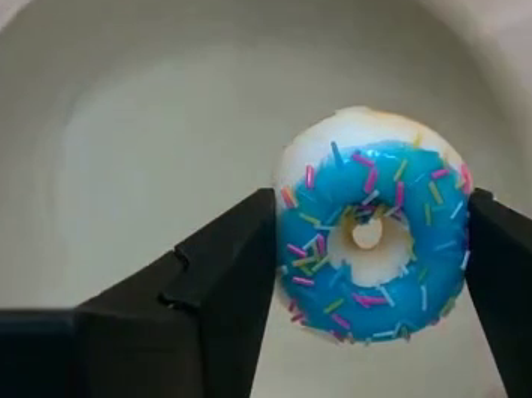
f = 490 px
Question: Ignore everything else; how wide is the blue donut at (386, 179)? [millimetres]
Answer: 36 millimetres or so.

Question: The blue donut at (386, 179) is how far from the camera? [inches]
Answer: About 3.6 inches from the camera.

